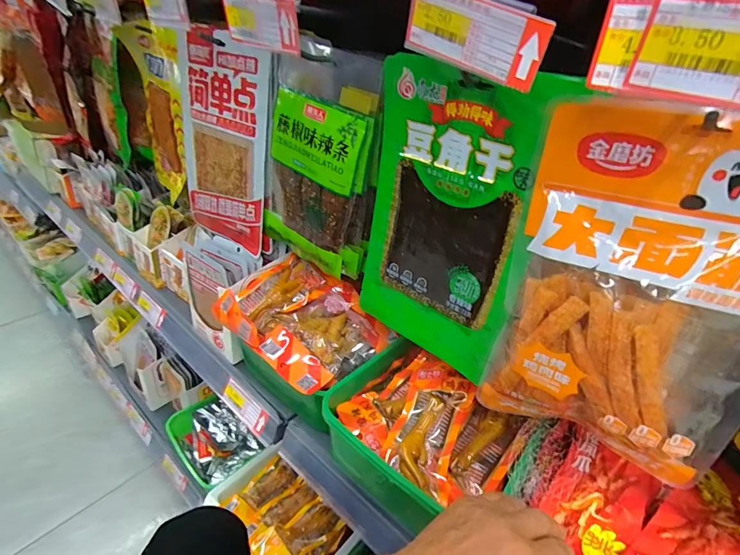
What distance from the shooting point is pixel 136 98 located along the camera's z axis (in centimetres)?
70.8

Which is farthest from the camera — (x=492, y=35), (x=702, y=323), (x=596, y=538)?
(x=596, y=538)

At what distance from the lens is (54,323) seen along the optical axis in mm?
1180

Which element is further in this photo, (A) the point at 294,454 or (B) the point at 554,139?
(A) the point at 294,454

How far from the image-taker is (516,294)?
0.315m

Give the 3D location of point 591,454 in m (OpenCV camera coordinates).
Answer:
(0.230, 0.184, 0.411)

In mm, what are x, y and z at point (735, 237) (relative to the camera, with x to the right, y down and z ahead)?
(218, -24, 236)

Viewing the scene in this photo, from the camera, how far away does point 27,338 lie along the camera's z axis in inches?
46.59

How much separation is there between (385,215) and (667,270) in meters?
0.242

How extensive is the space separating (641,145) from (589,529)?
0.315m

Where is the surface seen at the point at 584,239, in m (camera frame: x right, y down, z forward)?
(0.148, -0.026, 0.273)

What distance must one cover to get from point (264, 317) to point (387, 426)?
0.208 m

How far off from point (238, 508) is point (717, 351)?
2.324 ft

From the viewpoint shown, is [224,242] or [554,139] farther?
[224,242]

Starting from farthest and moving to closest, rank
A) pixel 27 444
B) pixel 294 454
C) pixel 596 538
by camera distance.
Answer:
pixel 27 444 → pixel 294 454 → pixel 596 538

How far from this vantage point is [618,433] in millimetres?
302

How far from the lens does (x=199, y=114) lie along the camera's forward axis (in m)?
0.541

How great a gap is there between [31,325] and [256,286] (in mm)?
1087

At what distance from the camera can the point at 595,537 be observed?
335 mm

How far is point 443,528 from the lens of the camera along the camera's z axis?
0.979ft

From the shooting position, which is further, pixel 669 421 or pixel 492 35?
pixel 669 421

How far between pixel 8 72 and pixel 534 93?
1.457 meters

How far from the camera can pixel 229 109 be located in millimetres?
504
